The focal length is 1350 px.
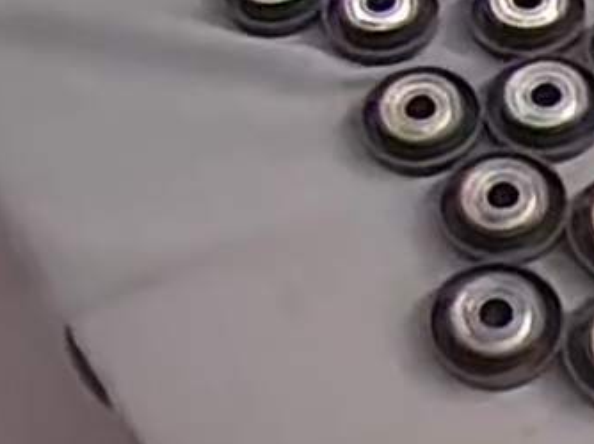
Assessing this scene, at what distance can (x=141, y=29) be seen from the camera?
399mm

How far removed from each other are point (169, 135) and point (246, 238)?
0.154ft

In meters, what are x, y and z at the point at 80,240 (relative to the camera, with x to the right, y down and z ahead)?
(-0.058, 0.005, 0.367)

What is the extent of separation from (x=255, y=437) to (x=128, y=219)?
77 millimetres

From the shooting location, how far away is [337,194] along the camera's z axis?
36.0cm

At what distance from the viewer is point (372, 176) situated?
14.31 inches

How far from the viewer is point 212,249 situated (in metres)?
0.354

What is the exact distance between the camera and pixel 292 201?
360 mm

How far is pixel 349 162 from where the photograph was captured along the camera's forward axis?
0.367 metres

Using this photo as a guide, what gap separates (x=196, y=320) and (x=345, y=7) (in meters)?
0.104

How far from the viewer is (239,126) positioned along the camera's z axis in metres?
0.380

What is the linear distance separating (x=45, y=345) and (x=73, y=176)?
2.639 feet

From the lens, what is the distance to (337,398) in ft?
1.065

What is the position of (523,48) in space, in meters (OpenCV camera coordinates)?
(0.064, -0.049, 0.374)

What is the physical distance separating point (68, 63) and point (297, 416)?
5.46 inches

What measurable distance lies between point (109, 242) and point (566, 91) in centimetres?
12.9

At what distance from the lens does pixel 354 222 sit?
35.5cm

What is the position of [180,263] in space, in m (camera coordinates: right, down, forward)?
(-0.030, 0.011, 0.355)
